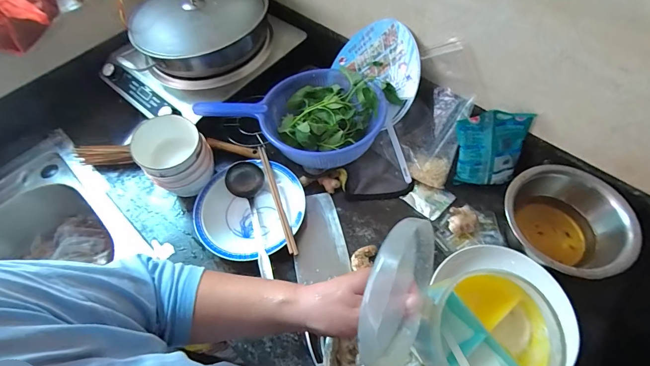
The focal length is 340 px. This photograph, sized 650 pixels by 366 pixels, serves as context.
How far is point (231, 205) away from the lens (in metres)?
0.654

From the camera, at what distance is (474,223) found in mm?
598

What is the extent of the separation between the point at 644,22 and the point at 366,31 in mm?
422

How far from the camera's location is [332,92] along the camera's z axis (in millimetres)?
692

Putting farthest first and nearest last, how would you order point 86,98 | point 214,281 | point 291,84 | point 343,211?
point 86,98 > point 291,84 > point 343,211 > point 214,281

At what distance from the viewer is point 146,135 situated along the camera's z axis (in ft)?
2.066

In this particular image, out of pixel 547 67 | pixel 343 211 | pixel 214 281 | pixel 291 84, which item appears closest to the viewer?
pixel 214 281

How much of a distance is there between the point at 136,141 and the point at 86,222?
0.363 meters

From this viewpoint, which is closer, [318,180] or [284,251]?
[284,251]

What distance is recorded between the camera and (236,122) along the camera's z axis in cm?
74.3

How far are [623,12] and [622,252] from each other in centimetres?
32.4

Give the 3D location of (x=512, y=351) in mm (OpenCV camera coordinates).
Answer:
(187, 168, 340)

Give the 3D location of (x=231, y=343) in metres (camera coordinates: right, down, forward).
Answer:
(-0.149, 0.258, 0.546)

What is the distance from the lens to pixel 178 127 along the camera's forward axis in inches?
24.41

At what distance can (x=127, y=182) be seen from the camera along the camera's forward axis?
28.69 inches

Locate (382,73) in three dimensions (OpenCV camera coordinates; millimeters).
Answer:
(116, -218, 681)

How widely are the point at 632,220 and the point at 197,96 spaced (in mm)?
802

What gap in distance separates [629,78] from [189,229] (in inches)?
28.52

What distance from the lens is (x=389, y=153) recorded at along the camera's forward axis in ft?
2.280

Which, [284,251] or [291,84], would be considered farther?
[291,84]

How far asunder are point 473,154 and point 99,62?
836mm

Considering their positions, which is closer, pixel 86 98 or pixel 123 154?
pixel 123 154

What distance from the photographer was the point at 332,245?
24.17 inches
